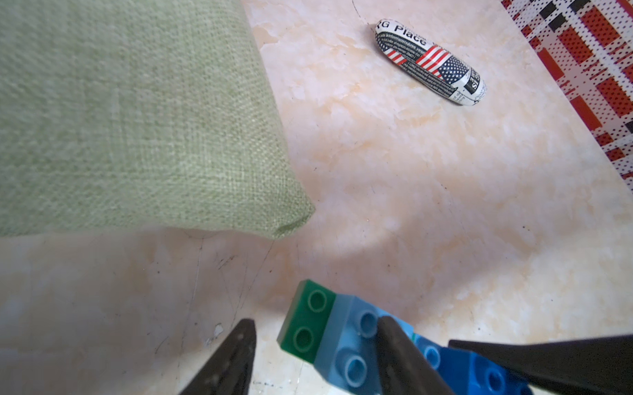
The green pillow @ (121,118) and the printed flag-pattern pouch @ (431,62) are 31.4 cm apart.
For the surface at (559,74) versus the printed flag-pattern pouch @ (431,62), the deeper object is the surface at (559,74).
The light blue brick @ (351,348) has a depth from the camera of 9.4 cm.
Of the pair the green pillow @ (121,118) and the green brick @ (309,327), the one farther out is the green brick.
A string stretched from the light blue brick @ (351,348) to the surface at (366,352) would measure 0.7 cm.
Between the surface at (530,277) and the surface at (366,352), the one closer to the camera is the surface at (366,352).
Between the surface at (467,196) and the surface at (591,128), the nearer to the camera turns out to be the surface at (467,196).
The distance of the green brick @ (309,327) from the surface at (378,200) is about 15.3 cm.
